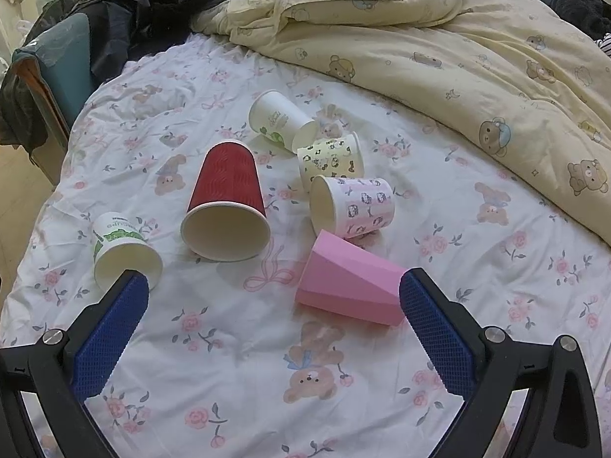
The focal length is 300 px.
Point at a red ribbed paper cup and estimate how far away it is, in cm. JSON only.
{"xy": [225, 223], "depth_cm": 29.7}
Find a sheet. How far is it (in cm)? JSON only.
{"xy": [200, 408], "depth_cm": 20.1}
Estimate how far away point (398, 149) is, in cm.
38.0
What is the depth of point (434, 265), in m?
0.27
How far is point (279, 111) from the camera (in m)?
0.40
